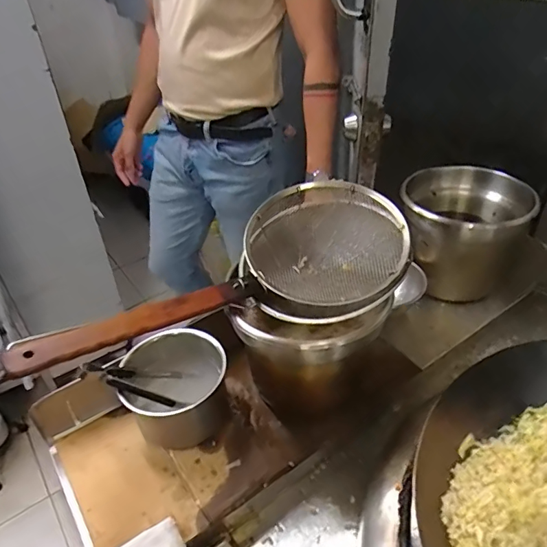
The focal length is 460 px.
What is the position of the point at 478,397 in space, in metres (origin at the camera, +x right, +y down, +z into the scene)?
(0.246, 0.149, 0.549)

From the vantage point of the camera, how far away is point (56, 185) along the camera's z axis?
117.3 cm

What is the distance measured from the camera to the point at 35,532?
1.305 metres

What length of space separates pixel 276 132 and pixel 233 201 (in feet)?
0.642

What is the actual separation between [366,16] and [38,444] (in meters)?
1.473

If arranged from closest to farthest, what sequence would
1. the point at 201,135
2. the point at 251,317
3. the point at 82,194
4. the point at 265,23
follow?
1. the point at 251,317
2. the point at 265,23
3. the point at 201,135
4. the point at 82,194

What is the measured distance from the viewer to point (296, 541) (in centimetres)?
62.5

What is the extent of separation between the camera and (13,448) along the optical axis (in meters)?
1.441

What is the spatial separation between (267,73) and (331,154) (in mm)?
225

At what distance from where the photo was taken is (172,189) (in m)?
1.175

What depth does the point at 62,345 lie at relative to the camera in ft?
1.577

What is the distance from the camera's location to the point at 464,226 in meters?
0.789

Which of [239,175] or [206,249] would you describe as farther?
[206,249]

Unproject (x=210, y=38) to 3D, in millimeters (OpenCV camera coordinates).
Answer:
(-126, -472, 920)

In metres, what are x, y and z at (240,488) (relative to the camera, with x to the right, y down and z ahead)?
(-0.044, 0.289, 0.615)

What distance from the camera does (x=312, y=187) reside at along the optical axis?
0.726 m

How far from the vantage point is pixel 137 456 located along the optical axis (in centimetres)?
64.4

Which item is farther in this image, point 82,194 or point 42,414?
point 82,194

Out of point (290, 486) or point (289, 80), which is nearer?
point (290, 486)

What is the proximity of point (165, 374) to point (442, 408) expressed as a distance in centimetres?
39.5

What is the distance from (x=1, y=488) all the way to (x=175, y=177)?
1.038 metres

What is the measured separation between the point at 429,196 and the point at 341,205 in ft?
1.020

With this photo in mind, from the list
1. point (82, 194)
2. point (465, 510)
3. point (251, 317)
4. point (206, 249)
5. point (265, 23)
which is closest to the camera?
point (465, 510)
